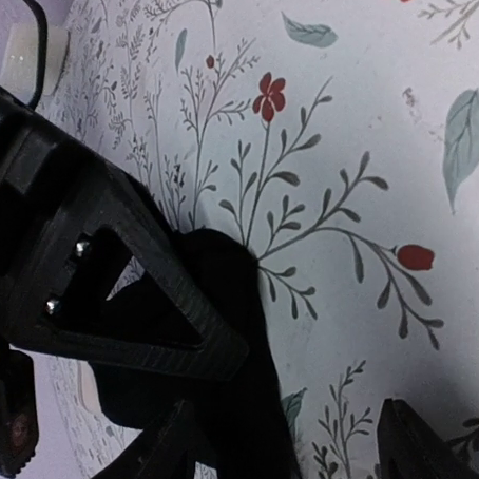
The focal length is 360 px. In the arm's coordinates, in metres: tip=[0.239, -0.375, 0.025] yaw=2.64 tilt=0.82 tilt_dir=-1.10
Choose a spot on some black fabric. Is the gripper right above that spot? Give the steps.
Black fabric: at (240, 416)
Going straight down, the gripper lands at: (332, 393)
Offset right in the image ≈ -0.034 m
Offset up in the image ≈ -0.017 m
Image right, in the arm's axes = (cos(yaw), sin(yaw)) = (cos(2.64), sin(2.64)) = (-0.877, 0.481)
Image up, in the arm's axes = (-sin(yaw), cos(yaw)) = (-0.481, -0.877)
Move = offset right × image right + offset up × image up = -0.034 × (-0.877, 0.481) + (-0.017) × (-0.481, -0.877) = (0.038, -0.001) m
Target = tip + move = (0.239, -0.375) + (0.038, -0.001) = (0.277, -0.376) m
Length of the move = √(0.038² + (-0.001)²) = 0.038 m
Lined up (within 0.02 m)? 0.038 ≥ 0.02, so no
